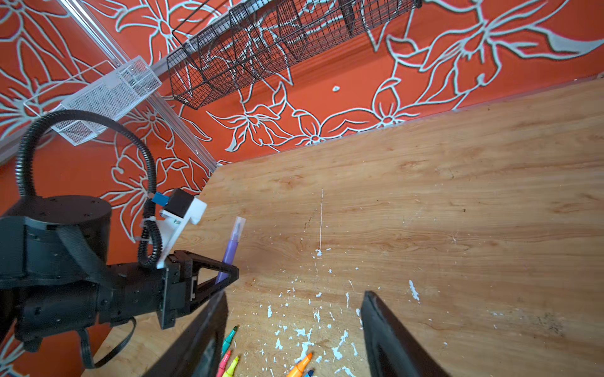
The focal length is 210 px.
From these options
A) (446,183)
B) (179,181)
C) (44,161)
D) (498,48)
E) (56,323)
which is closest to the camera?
(56,323)

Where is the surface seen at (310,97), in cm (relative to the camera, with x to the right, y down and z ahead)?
(4.6, -24.1, 63.6)

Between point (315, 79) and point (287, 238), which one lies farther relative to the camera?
point (315, 79)

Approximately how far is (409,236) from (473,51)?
0.414m

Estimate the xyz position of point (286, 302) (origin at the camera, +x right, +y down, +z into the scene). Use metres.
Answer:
(-0.017, 0.212, 0.397)

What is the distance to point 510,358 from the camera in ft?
0.786

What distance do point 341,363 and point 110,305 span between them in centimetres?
29.9

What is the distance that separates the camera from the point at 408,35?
47.4 cm

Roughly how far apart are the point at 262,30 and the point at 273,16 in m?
0.042

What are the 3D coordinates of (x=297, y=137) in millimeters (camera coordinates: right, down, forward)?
(7, -149, 749)

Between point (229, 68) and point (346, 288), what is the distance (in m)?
0.596

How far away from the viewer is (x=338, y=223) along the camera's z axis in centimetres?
46.2

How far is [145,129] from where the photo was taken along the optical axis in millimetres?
748

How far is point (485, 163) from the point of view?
0.401m

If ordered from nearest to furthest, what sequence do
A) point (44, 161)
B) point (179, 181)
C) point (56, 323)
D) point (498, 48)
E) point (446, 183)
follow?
point (56, 323) < point (446, 183) < point (498, 48) < point (44, 161) < point (179, 181)

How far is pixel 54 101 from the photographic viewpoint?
21.91 inches

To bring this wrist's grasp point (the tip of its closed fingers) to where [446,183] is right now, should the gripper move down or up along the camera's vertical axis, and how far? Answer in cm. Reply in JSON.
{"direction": "up", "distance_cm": 4.9}

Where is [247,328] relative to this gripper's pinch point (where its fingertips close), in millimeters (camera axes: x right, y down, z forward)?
(-88, 207, 304)

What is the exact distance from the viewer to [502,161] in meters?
0.388

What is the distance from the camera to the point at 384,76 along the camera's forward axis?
54.3cm

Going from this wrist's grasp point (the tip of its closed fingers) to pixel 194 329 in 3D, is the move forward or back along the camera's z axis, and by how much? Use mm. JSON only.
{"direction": "back", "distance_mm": 23}

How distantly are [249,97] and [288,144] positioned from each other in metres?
0.199

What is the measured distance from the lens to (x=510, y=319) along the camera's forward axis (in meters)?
0.258

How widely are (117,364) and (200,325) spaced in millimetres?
644

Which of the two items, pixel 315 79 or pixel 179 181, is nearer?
pixel 315 79

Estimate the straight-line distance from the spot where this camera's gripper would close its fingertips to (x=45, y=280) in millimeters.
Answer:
233
